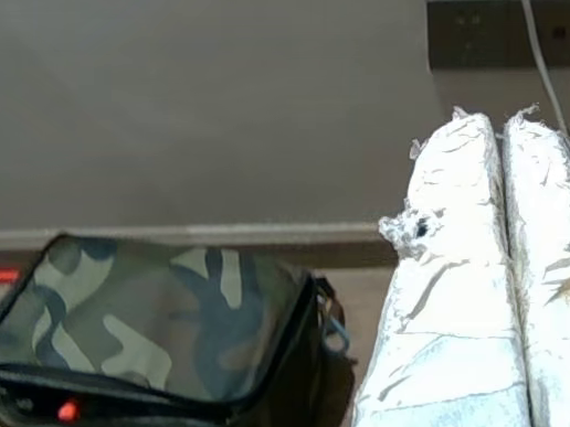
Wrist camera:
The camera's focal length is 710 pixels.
From this vantage point, how far off is the point at (x=242, y=412)? Roughly is fine. Say it as you would aloud. -> seven hundred six millimetres
does the point at (x=123, y=332) sit further than 500 millimetres away from the lens -> yes
Find which of the point at (x=561, y=17) and the point at (x=308, y=233) lies farther from the camera. -> the point at (x=308, y=233)
Is the point at (x=192, y=143) in excess of 500 millimetres from the lens? -> yes
Any idea how far the point at (x=308, y=233) is from the point at (x=192, y=143)? Roughly is fine. Say it as you would aloud. -> one hundred ninety-eight millimetres
